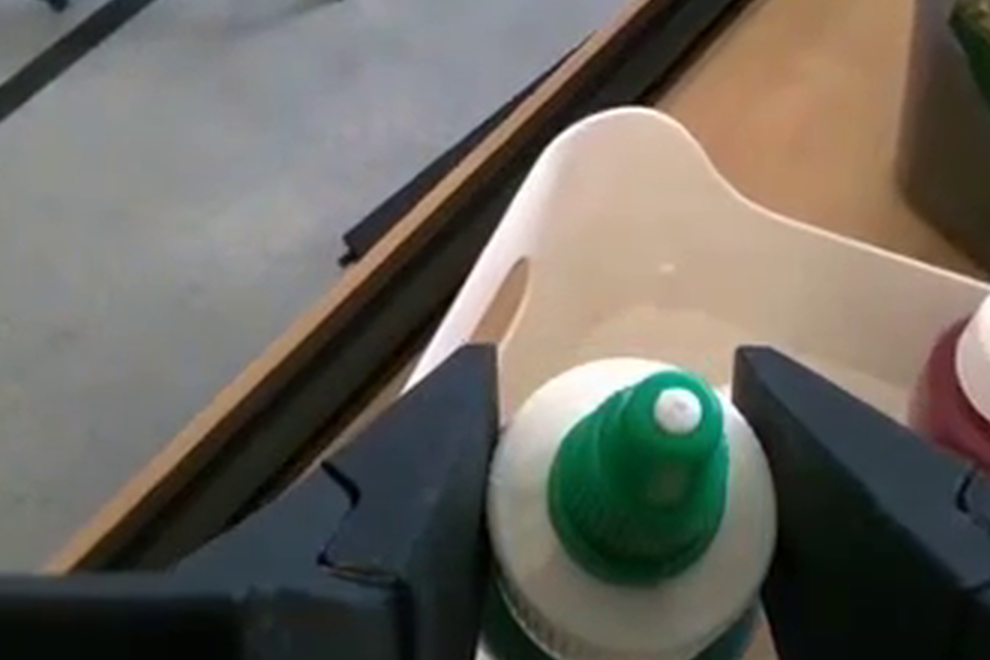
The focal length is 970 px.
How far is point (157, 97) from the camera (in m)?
1.38
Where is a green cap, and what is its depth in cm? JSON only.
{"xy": [637, 481], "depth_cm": 7.4}
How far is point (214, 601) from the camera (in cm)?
3.5
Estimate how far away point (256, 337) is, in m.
1.17
